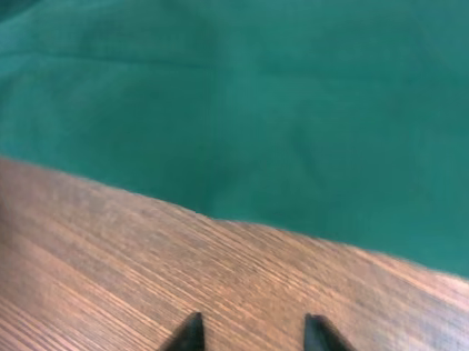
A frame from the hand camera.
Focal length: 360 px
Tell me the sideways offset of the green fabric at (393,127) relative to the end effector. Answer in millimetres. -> Maybe 47 millimetres right.
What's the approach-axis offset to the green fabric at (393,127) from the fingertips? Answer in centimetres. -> Close to 5.8 centimetres.
